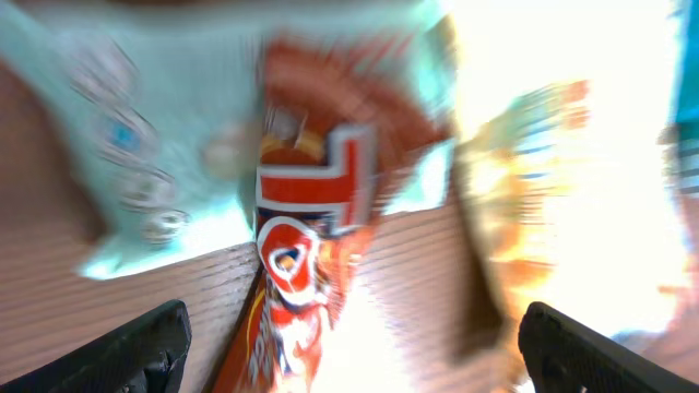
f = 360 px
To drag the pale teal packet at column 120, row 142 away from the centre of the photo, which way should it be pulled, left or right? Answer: Left.
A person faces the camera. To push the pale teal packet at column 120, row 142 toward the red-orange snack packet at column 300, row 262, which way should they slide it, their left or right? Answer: Left.
